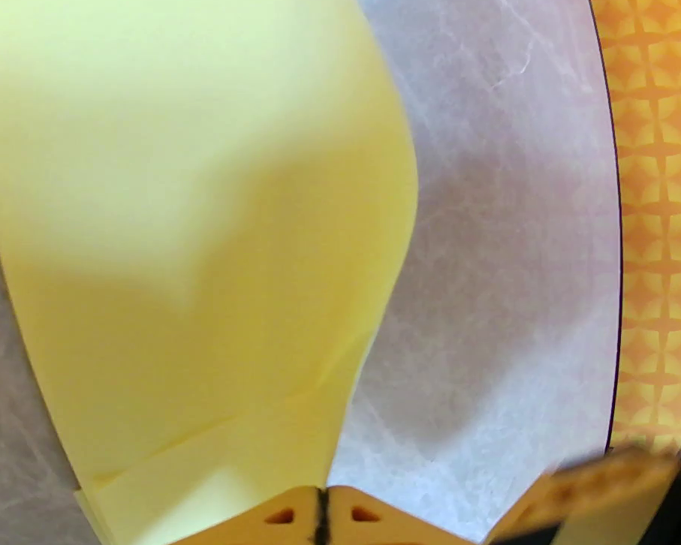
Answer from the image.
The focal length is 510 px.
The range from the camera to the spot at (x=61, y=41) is 7.4 cm.
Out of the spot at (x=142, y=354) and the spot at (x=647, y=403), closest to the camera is the spot at (x=142, y=354).
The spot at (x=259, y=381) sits 11.5 cm from the camera.
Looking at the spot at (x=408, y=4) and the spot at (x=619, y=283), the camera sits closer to the spot at (x=408, y=4).
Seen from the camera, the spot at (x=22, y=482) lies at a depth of 7.2 cm.
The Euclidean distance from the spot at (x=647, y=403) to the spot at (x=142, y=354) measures 69.0 cm.
